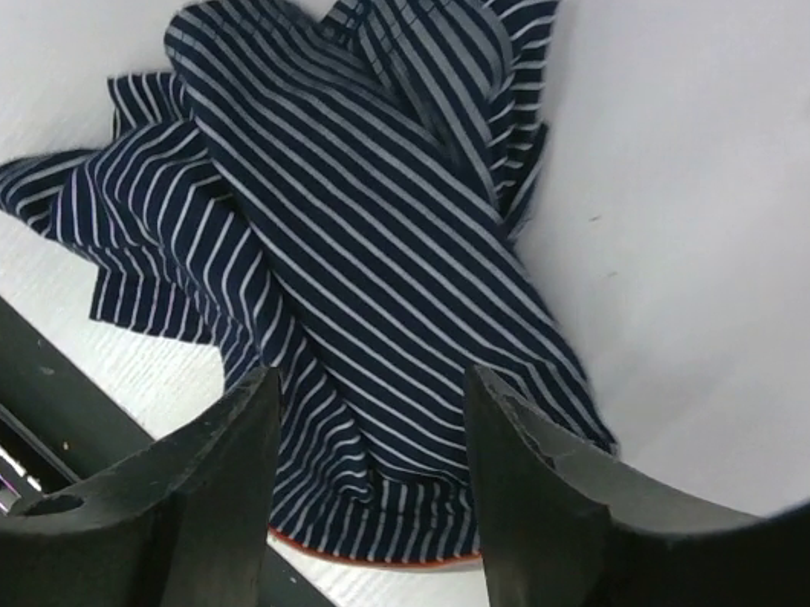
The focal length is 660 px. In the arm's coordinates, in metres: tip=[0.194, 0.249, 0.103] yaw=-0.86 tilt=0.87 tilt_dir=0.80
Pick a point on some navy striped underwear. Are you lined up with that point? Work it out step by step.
Navy striped underwear: at (292, 211)
Going straight down, the gripper lands at: (394, 355)
Error right in the picture ≈ -0.030 m
Error up in the picture ≈ 0.045 m
Picture right, in the arm's axes = (cos(yaw), sin(yaw)) = (cos(-0.86), sin(-0.86)) = (0.652, -0.758)
Picture up, in the arm's axes = (-sin(yaw), cos(yaw)) = (0.758, 0.652)
Move = error right × picture right + error up × picture up = -0.030 × (0.652, -0.758) + 0.045 × (0.758, 0.652) = (0.015, 0.052) m
Target = tip + move = (0.194, 0.249) + (0.015, 0.052) = (0.209, 0.301) m
Distance to move = √(0.015² + 0.052²) = 0.054 m
Lined up (within 0.02 m)? 0.054 ≥ 0.02, so no
